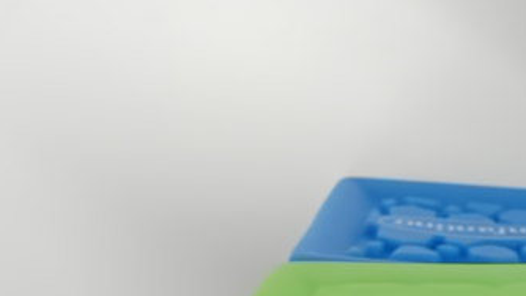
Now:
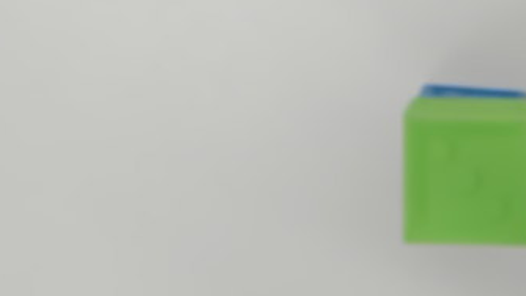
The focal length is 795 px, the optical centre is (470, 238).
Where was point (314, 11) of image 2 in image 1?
out of view
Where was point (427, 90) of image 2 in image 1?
[347, 196]
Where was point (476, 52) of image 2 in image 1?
[472, 97]
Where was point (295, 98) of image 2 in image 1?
[19, 214]
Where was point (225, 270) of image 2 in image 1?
out of view
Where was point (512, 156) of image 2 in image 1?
out of view
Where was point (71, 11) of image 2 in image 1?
out of view
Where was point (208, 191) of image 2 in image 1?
out of view
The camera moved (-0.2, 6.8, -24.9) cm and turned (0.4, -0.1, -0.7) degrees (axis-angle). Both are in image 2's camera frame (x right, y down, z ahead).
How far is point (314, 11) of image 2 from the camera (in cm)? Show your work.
In image 1: out of view, so can't triangulate
Depth ≈ 40.3 cm
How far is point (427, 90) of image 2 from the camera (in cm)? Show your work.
In image 1: (347, 196)
Lens distortion: small
Corrected for the turn = (347, 196) rotated by (-0.4, 0.1, 0.7) degrees = (349, 200)
Disparity in y = 200 - 90 = 110 px
Pixels from centre = 200 - 238 = -38 px
Depth = (focal length · move down - pixels from centre · move ahead) / disparity = (795 · 6.8 - (-38) · (-24.9)) / 110 = (5406 - 946.2) / 110 = 4459.8 / 110 = 40.5 cm
